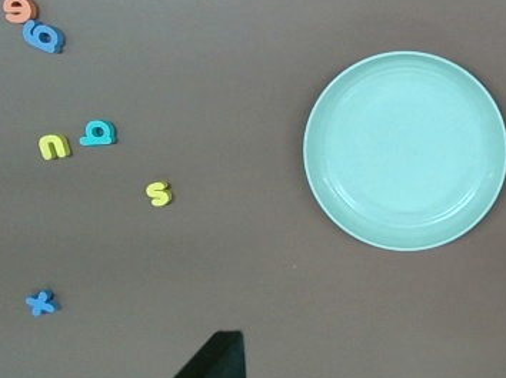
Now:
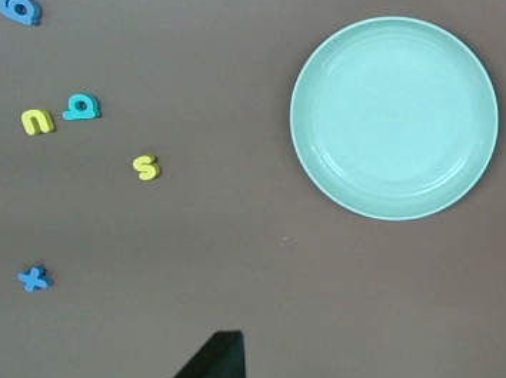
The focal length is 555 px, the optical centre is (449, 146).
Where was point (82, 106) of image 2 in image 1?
[99, 132]
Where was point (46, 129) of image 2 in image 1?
[62, 154]
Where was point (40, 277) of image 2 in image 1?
[48, 301]
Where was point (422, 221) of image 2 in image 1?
[430, 252]
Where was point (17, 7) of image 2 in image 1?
[42, 36]
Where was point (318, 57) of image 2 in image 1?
[332, 89]
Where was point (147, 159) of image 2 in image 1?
[161, 185]
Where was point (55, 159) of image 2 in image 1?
[69, 183]
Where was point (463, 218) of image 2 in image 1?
[471, 250]
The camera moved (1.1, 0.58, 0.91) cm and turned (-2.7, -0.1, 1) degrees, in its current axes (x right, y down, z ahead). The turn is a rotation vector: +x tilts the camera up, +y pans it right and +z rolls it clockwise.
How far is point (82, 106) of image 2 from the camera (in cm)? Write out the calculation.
Match in image 1: (99, 132)
Lens distortion: too large to triangulate
Depth by eye ≈ 54.6 cm
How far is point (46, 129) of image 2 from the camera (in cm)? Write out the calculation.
Match in image 1: (62, 154)
Lens distortion: too large to triangulate
Depth by eye ≈ 54.3 cm
